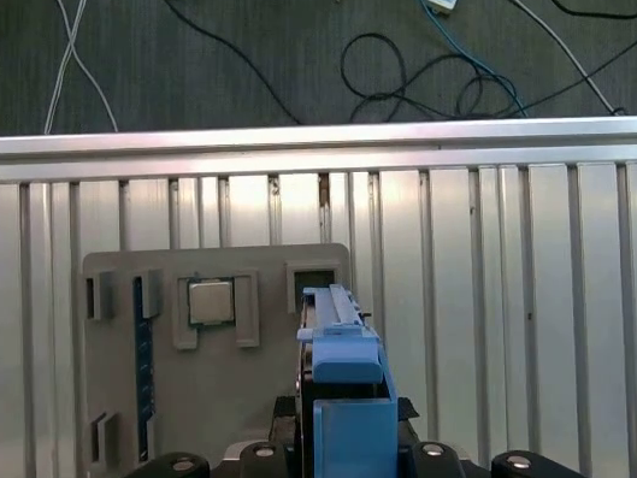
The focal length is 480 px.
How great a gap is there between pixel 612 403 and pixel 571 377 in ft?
0.127

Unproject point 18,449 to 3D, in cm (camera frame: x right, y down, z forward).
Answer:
(-23.8, 16.7, 37.2)

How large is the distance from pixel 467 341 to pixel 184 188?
0.255 m

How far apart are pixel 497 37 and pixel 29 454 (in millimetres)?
1312

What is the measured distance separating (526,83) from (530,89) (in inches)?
0.72

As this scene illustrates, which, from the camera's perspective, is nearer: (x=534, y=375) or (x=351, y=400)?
(x=351, y=400)

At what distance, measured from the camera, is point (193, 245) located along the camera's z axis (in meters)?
0.377

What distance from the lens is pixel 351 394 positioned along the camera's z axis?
0.418 feet

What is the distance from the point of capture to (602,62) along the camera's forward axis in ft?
4.108

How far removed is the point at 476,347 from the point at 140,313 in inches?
10.29

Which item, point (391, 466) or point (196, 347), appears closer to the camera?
point (391, 466)

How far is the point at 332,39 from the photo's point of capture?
1227mm

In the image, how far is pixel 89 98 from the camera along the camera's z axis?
3.993 ft

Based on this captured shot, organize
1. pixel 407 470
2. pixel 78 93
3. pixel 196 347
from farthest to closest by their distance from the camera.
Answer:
pixel 78 93 > pixel 196 347 > pixel 407 470

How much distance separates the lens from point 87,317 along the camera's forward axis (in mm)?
345

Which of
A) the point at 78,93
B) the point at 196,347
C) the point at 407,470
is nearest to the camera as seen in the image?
the point at 407,470

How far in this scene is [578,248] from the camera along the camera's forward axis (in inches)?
15.18

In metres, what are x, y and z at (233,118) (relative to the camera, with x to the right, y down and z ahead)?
(-0.220, -0.310, 1.222)

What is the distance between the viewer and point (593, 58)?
125.1 cm

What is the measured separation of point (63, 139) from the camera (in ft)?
1.230

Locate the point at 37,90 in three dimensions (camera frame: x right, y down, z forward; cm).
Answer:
(-73.1, -38.6, 121.6)

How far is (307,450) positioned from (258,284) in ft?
0.809

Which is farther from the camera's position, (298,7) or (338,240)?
(298,7)
